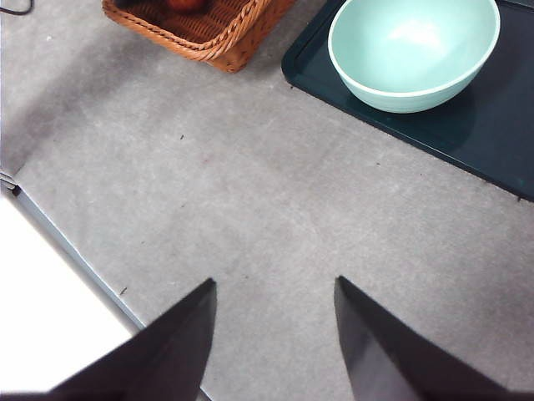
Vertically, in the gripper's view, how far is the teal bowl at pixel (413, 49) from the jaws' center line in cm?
7.5cm up
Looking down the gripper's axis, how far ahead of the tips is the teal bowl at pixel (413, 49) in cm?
Roughly 25.6cm
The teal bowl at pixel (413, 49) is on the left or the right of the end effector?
Right
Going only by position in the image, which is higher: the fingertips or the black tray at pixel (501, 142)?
The black tray at pixel (501, 142)
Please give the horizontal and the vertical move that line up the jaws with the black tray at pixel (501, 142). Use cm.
17.2cm to the right; 0.9cm up
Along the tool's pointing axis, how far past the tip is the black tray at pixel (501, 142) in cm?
Roughly 17.8cm
